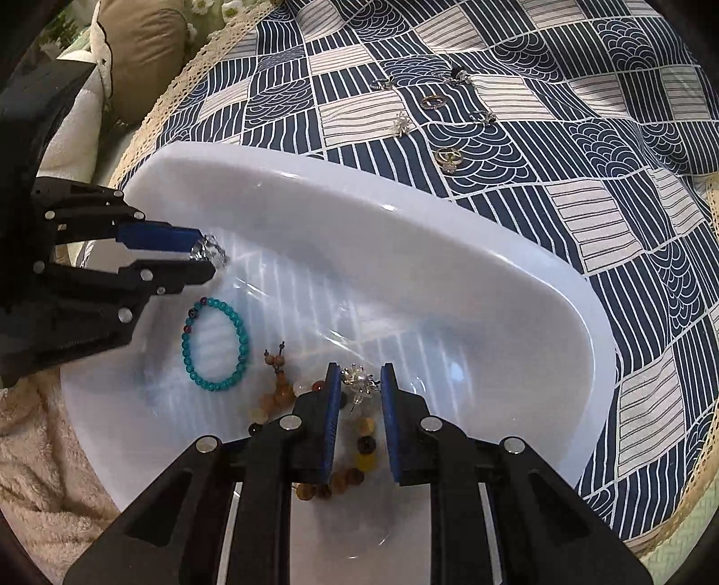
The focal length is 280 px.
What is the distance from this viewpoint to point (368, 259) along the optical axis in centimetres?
12.0

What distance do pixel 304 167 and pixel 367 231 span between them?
3.5 centimetres

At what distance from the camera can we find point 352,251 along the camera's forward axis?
0.396ft

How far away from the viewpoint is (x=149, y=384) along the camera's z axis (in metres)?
0.163

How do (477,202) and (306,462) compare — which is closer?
(306,462)

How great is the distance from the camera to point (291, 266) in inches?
6.35

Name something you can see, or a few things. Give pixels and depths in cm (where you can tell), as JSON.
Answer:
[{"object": "silver flower earring", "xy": [359, 382], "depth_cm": 13.7}, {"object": "beige fluffy fabric", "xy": [35, 472]}, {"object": "tan cushion", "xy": [144, 40]}, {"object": "tray", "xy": [404, 224], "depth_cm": 8.6}, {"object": "turquoise bead bracelet", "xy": [215, 344]}]

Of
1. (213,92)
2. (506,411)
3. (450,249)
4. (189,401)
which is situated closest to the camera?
(450,249)

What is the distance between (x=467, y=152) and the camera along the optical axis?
0.166 m

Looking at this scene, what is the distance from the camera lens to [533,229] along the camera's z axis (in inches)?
5.62

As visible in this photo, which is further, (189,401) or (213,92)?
(213,92)

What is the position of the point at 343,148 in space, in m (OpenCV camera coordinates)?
(-0.011, -0.110, 0.182)

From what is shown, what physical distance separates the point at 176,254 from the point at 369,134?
0.159m

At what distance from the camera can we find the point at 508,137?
0.546ft

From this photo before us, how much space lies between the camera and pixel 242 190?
0.124m

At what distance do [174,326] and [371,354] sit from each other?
14.4 cm

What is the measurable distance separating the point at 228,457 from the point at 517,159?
0.762 ft

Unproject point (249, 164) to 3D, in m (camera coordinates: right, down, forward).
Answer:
(-0.047, -0.059, 0.104)
